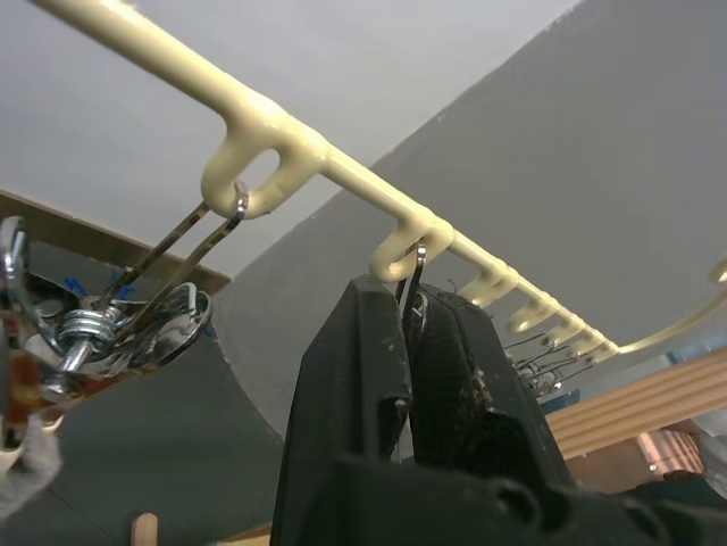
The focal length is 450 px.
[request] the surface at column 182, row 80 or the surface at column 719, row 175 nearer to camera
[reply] The surface at column 182, row 80.
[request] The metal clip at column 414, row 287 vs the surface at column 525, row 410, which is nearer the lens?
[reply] The surface at column 525, row 410.
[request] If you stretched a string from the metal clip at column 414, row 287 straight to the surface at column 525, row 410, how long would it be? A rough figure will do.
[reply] 4 cm.
